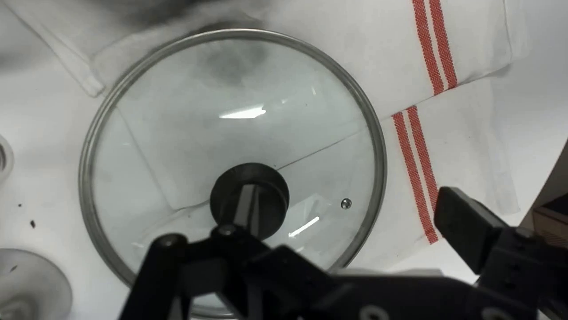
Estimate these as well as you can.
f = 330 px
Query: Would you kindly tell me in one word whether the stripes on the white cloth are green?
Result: No
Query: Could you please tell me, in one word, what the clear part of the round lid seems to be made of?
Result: Glass
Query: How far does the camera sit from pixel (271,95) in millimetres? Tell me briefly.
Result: From the viewpoint of this photo, pixel (271,95) is 271 millimeters away.
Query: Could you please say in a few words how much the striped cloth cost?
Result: The photo can't show that.
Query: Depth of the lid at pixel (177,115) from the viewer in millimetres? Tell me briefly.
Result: The z-distance from the camera to the lid at pixel (177,115) is 261 millimeters.
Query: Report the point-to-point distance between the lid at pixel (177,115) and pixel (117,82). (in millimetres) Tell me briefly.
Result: Going straight from the lid at pixel (177,115) to pixel (117,82) covers 49 millimeters.
